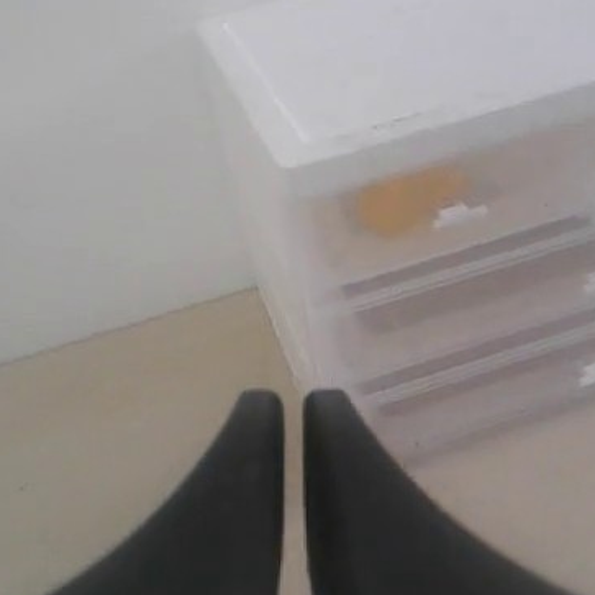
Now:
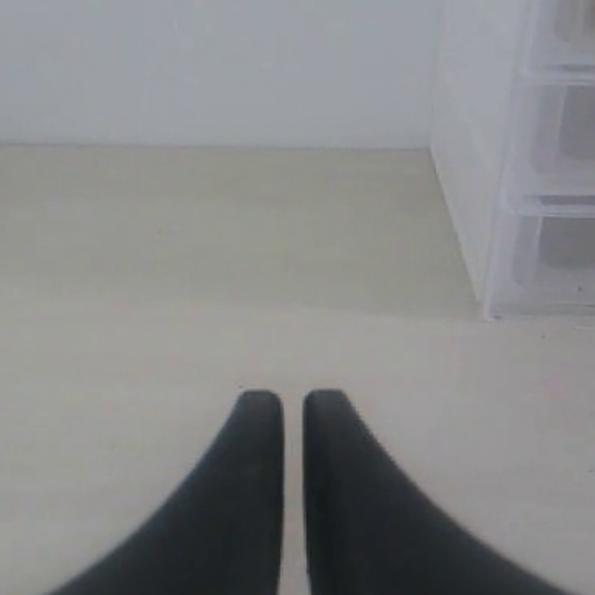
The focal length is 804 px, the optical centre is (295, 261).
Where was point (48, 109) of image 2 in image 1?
out of view
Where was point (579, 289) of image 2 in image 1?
[418, 442]
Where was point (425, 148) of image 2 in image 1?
[255, 287]
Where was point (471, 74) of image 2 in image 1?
[270, 267]
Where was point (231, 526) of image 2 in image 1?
on the gripper
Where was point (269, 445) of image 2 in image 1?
on the gripper
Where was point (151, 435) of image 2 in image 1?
out of view
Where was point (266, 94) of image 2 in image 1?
[90, 288]
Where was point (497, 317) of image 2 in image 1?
hidden
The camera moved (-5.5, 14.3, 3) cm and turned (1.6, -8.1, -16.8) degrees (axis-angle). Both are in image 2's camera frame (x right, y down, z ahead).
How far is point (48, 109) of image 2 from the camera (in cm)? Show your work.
In image 1: out of view, so can't triangulate
Depth ≈ 68.3 cm
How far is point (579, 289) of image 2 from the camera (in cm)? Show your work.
In image 1: (418, 442)
Lens distortion: small
With the camera's turn undone = (418, 442) rotated by (-1.6, 8.1, 16.8) degrees = (473, 517)
Disparity in y = 517 − 289 = 228 px
Pixels from centre = 517 − 261 = 256 px
Depth = (focal length × move down − pixels from centre × move ahead) / disparity = (804 × 14.3 − 256 × 3) / 228 = (11497.2 − 768) / 228 = 10729.2 / 228 = 47.1 cm
